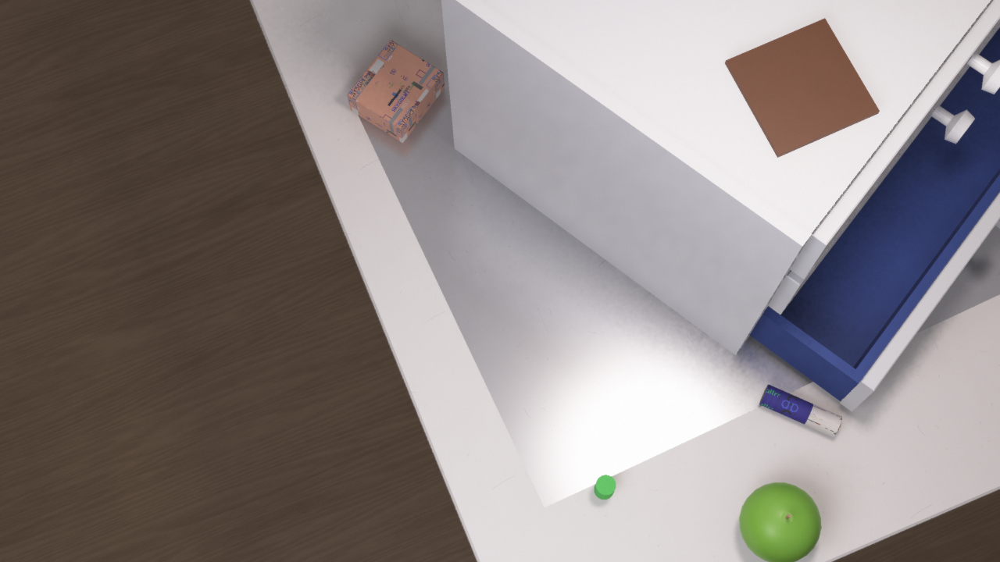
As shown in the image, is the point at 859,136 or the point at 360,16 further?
the point at 360,16

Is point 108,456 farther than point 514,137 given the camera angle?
Yes

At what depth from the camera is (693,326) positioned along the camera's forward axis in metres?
1.192

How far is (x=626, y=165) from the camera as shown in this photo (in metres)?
1.007

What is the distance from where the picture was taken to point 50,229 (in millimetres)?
2034

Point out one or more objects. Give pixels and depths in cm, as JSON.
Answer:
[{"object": "cap", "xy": [605, 487], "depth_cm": 112.7}, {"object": "battery", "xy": [801, 410], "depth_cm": 115.2}]

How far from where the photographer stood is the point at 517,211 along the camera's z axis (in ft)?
4.015

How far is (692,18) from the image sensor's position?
0.967 metres

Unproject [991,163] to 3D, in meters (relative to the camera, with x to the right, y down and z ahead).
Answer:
(0.422, -0.101, 1.220)

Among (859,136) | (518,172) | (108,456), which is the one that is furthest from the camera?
(108,456)

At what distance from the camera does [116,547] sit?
74.75 inches

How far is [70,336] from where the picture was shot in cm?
198.7

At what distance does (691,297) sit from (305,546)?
926 mm

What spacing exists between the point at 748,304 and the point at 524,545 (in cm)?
26.7

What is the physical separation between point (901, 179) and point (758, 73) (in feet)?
1.055

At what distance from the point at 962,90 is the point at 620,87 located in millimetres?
435

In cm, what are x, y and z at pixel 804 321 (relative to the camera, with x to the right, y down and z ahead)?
(25.2, 3.3, 117.9)

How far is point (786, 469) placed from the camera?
1156mm
